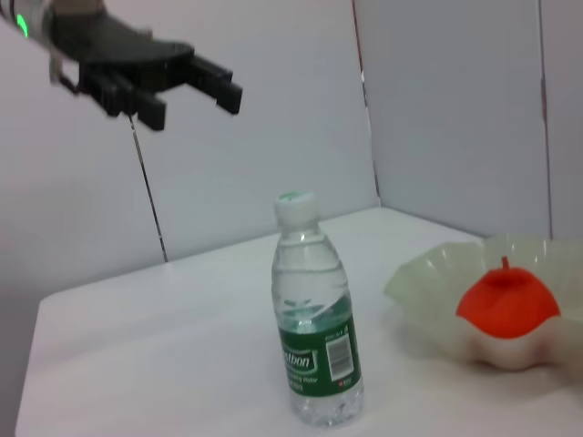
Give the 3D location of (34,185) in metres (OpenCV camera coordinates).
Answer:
(-0.395, -0.052, 0.835)

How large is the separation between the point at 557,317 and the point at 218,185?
63.2 cm

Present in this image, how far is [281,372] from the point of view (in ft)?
1.722

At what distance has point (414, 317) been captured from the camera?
0.535 m

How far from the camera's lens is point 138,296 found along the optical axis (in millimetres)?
793

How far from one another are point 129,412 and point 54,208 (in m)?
0.457

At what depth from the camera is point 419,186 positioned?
2.993ft

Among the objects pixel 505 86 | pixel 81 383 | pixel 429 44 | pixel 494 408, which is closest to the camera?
pixel 494 408

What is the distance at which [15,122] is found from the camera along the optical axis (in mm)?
807

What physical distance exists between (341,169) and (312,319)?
2.080 feet

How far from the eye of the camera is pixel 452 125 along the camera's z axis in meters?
0.789

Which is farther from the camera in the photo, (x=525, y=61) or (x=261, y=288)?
(x=261, y=288)

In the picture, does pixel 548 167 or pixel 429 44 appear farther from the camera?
pixel 429 44

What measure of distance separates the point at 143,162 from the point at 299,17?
35.0 cm

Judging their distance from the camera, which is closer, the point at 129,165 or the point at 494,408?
the point at 494,408

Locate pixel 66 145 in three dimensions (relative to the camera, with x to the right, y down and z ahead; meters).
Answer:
(-0.348, -0.113, 0.839)

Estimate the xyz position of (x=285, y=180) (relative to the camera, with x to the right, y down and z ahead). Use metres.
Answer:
(-0.022, -0.070, 0.977)

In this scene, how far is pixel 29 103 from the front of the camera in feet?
2.646

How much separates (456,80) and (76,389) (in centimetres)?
60.0

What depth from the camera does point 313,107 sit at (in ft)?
3.163

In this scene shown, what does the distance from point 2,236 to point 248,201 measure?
0.382 metres

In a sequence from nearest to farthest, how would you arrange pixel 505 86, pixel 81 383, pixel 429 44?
pixel 81 383 < pixel 505 86 < pixel 429 44

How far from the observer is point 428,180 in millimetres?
882
